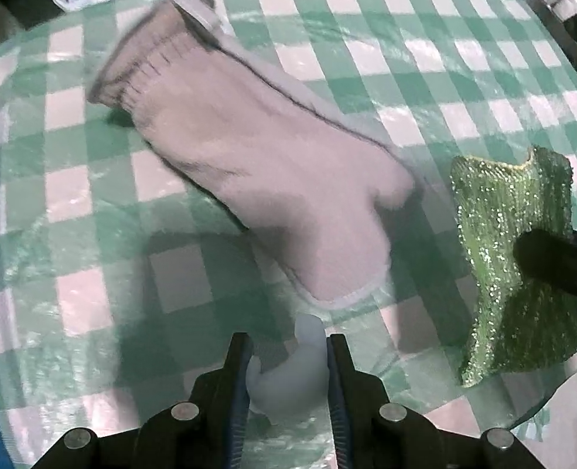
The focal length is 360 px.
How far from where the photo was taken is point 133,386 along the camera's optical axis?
0.560 feet

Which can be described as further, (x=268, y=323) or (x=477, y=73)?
(x=477, y=73)

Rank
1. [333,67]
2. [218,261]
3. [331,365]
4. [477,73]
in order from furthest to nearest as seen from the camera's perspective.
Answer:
[477,73] > [333,67] > [218,261] > [331,365]

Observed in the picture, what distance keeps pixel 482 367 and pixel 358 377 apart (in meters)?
0.079

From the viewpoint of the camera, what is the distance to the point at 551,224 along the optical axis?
11.8 centimetres

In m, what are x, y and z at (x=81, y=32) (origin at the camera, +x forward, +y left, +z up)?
(0.226, 0.169, 0.168)

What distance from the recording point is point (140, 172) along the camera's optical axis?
0.212 meters

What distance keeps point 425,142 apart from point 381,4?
149 mm

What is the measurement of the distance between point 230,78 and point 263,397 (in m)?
0.154

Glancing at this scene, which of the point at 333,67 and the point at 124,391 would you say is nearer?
the point at 124,391

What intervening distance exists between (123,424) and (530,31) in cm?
53.1

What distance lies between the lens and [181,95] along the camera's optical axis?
166mm

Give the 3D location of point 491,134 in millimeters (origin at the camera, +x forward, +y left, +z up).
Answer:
(270, -177, 89)

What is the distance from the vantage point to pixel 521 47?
0.300 meters

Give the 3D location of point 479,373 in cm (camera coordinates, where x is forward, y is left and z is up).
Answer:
(13.3, -8.4, -6.0)

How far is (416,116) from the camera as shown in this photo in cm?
26.4

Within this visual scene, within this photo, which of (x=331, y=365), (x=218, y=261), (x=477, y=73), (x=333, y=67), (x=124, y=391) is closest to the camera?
(x=331, y=365)

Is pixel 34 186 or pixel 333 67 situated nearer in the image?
pixel 34 186

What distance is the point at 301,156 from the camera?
0.198 meters

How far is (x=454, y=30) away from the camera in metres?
0.293

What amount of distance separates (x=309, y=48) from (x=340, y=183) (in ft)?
0.443

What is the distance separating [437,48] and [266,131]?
0.214m

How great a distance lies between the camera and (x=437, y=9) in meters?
0.294
